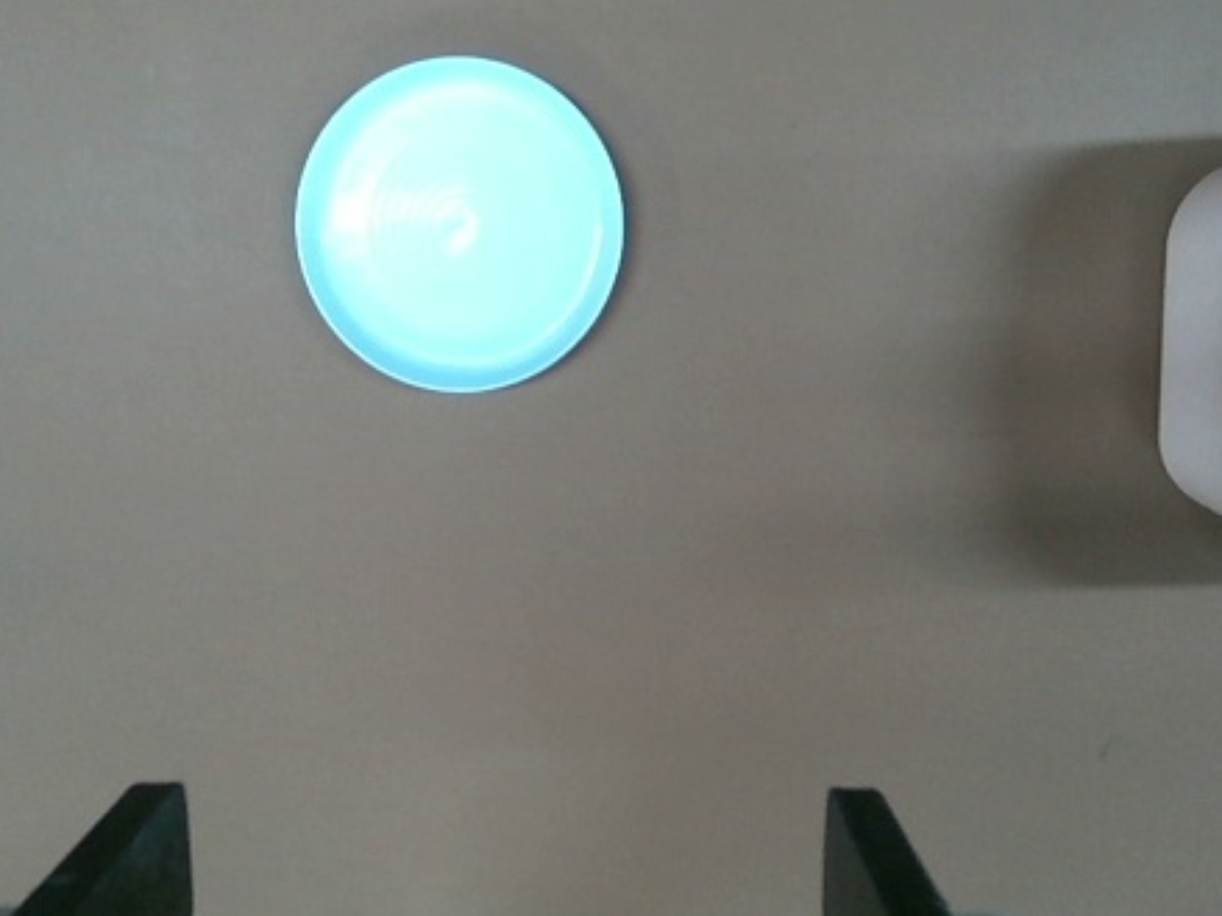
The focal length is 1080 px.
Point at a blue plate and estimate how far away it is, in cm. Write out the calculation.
Position in the image: (457, 221)
Opposite edges: (343, 107), (577, 342)
Size in pixels = sqrt((577 - 343)^2 + (342 - 107)^2) = 332 px
Real size: about 18.5 cm
Distance = focal length * real size / size in pixels = 1080 * 18.5 / 332 = 60.2 cm
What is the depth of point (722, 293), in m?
0.623
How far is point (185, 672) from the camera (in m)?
0.671
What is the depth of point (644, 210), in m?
0.617
